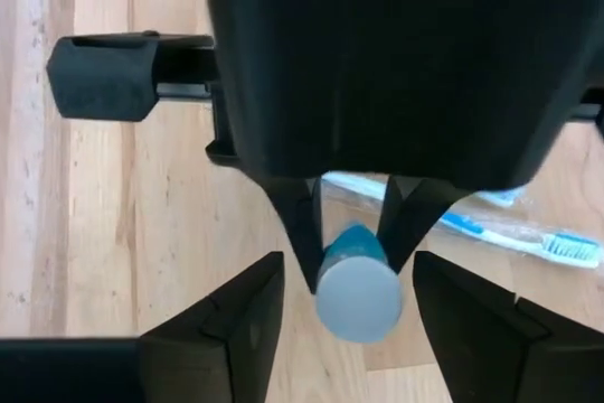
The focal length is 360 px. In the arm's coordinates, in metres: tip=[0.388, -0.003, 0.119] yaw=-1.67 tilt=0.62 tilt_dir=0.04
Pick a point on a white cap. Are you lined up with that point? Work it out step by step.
White cap: at (358, 296)
Where the gripper would land if it went straight down: (348, 264)
Gap right in the picture ≈ 0.002 m
Gap up in the picture ≈ -0.009 m
Picture right, in the arm's axes = (cos(yaw), sin(yaw)) = (cos(-1.67), sin(-1.67)) = (-0.099, -0.995)
Picture up, in the arm's axes = (-sin(yaw), cos(yaw)) = (0.995, -0.099)
Move = gap right * picture right + gap up * picture up = 0.002 * (-0.099, -0.995) + (-0.009) * (0.995, -0.099) = (-0.009, -0.001) m
Target = tip + move = (0.388, -0.003) + (-0.009, -0.001) = (0.379, -0.004) m
Length of the move = sqrt((-0.009)^2 + (-0.001)^2) = 0.009 m
Lined up (within 0.02 m)? 0.009 < 0.02, so yes
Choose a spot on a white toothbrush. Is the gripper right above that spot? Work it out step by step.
White toothbrush: at (566, 250)
Where the gripper would land if it went straight down: (348, 264)
Gap right in the picture ≈ 0.124 m
Gap up in the picture ≈ 0.016 m
Picture right, in the arm's axes = (cos(yaw), sin(yaw)) = (cos(-1.67), sin(-1.67)) = (-0.099, -0.995)
Picture up, in the arm's axes = (-sin(yaw), cos(yaw)) = (0.995, -0.099)
Move = gap right * picture right + gap up * picture up = 0.124 * (-0.099, -0.995) + 0.016 * (0.995, -0.099) = (0.004, -0.125) m
Target = tip + move = (0.388, -0.003) + (0.004, -0.125) = (0.392, -0.128) m
Length of the move = sqrt(0.004^2 + (-0.125)^2) = 0.125 m
Lined up (within 0.02 m)? 0.125 >= 0.02, so no
